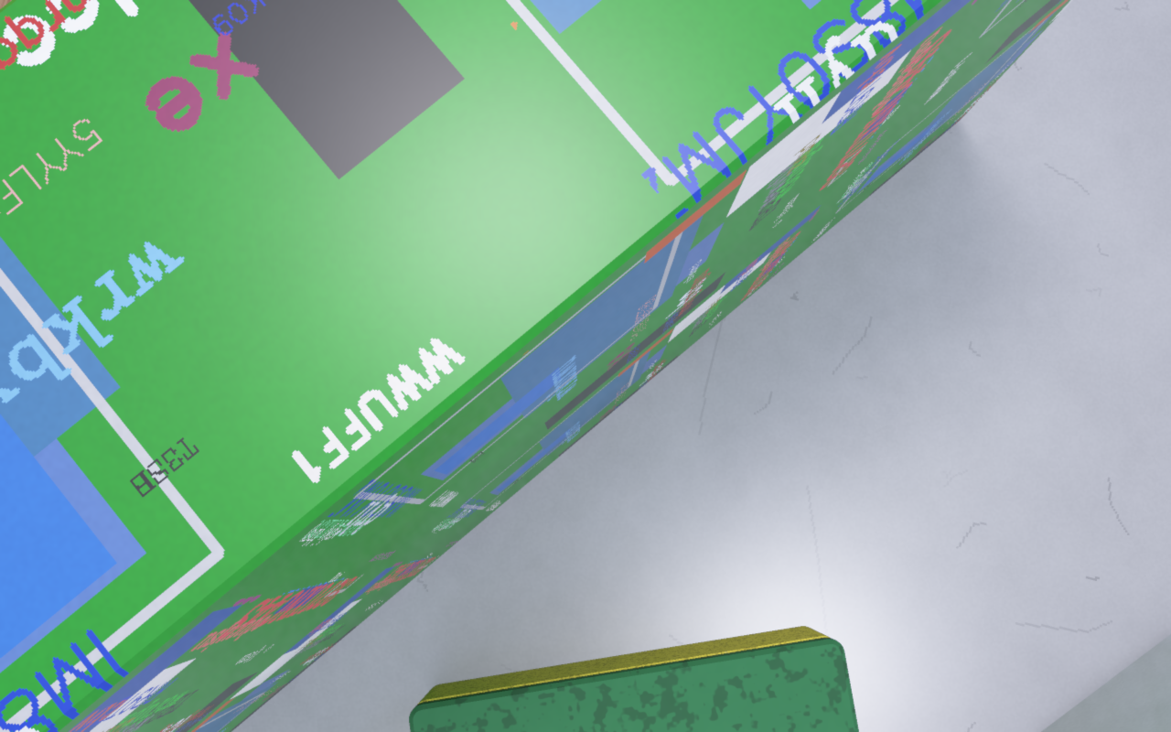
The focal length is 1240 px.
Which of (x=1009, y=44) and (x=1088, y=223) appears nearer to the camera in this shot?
(x=1009, y=44)

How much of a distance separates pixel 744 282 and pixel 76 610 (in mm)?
166

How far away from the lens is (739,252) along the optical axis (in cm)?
19.0

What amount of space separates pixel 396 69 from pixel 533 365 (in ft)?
0.110

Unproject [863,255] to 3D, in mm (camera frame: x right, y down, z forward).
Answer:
(70, -28, 313)

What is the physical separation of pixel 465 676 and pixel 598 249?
0.206 meters

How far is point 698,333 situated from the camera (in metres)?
0.288

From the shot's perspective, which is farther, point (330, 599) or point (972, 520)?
point (972, 520)

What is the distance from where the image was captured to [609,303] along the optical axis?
132 mm

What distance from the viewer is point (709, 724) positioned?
0.264 m

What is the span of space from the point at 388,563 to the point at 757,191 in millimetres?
102

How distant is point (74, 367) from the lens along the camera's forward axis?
0.114m

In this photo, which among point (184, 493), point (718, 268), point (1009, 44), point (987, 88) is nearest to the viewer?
point (184, 493)

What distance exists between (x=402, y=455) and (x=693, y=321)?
0.439 ft

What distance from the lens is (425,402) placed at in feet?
0.373

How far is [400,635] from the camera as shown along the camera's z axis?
0.302 meters

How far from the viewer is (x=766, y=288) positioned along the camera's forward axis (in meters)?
0.312

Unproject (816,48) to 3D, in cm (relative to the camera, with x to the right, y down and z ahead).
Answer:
(2.2, -3.0, 11.8)

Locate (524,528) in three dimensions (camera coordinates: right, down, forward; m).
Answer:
(-0.015, 0.040, 0.305)

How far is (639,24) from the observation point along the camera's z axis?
11.8 cm

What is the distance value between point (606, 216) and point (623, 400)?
18.5 centimetres

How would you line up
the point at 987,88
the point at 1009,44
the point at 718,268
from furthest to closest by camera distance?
the point at 987,88
the point at 1009,44
the point at 718,268

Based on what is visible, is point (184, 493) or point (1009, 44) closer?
point (184, 493)
